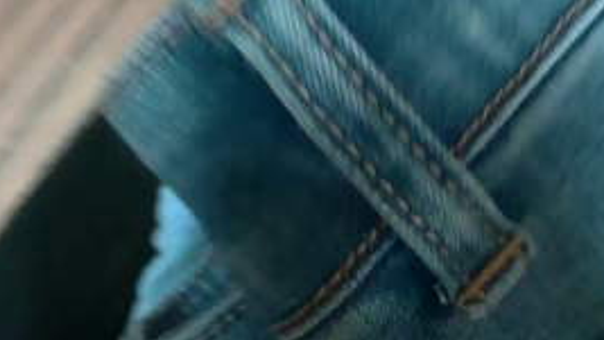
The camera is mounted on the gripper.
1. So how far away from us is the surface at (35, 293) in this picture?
145 millimeters
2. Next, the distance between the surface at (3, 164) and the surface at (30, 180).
6 millimeters
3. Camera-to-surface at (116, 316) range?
144 millimeters
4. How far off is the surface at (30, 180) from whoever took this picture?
148 millimeters
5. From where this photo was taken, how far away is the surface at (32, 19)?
149 millimeters
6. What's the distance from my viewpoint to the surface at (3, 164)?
149 millimeters
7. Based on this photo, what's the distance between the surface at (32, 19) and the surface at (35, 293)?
54 millimeters
